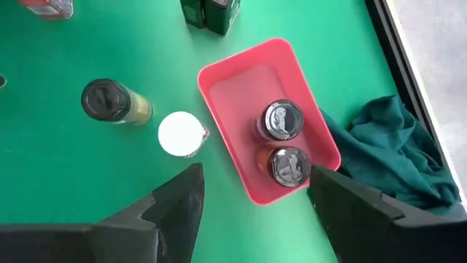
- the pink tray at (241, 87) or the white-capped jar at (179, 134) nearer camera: The white-capped jar
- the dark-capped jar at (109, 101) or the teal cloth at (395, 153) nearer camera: The dark-capped jar
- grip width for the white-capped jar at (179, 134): 4.7cm
